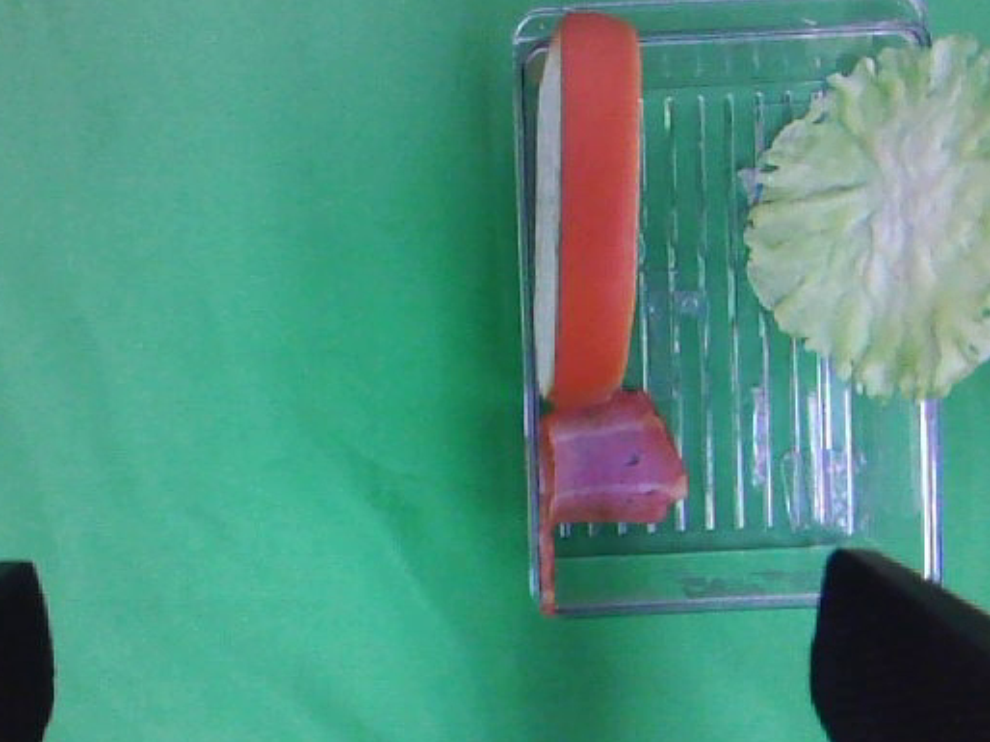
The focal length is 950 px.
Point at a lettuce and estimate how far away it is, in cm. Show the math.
Location: (890, 232)
Endpoints: (853, 71), (931, 395)
Size in the image = sqrt((931 - 853)**2 + (395 - 71)**2) = 333 px
True size ~ 11.8 cm
Depth = focal length * true size / size in the image = 950 * 11.8 / 333 = 33.7 cm
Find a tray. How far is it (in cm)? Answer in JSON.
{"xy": [806, 467], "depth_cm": 36.1}
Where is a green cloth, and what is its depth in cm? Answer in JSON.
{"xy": [168, 303], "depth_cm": 35.5}
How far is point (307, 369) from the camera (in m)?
0.356
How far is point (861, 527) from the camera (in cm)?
36.3
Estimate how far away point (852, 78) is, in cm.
33.8
